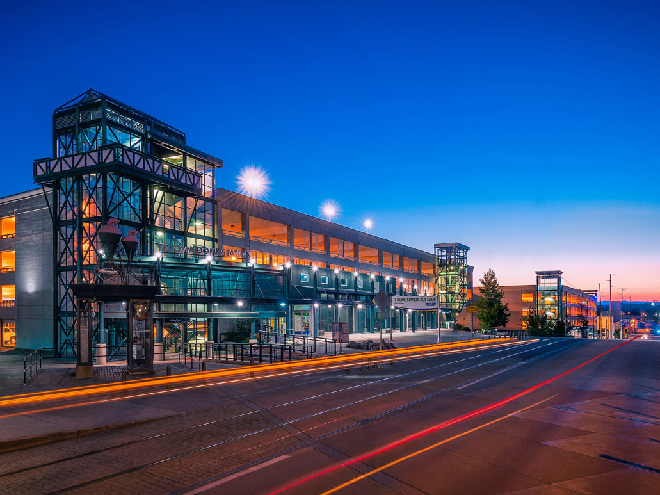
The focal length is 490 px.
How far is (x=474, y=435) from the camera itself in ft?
35.3

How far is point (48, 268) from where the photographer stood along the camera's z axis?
37779mm

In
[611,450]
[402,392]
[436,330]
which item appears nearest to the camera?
[611,450]

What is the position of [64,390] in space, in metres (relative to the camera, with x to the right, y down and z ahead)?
(-9.19, 4.95, 16.87)

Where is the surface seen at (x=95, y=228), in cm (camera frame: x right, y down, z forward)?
(-1694, -133, 3521)

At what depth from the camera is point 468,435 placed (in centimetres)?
1077

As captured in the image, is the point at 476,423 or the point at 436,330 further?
the point at 436,330

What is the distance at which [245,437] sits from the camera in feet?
35.4

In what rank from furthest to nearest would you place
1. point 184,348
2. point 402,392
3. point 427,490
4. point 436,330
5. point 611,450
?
point 436,330, point 184,348, point 402,392, point 611,450, point 427,490

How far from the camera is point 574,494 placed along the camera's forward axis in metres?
7.30

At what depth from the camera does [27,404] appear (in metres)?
14.5

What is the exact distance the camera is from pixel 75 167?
1345 inches

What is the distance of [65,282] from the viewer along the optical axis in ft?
117

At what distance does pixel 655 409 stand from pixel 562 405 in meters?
2.21

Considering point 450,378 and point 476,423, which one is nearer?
point 476,423

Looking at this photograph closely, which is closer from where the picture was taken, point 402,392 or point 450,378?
point 402,392

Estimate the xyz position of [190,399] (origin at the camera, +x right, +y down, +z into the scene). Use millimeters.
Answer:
(-4424, 4823, 15493)

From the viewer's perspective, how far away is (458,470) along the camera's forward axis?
844 cm

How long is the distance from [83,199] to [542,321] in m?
61.5

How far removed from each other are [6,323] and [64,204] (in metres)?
15.4

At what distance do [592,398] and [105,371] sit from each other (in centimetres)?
2048

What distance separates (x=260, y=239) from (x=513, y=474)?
45.1 meters

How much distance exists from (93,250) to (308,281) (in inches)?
862
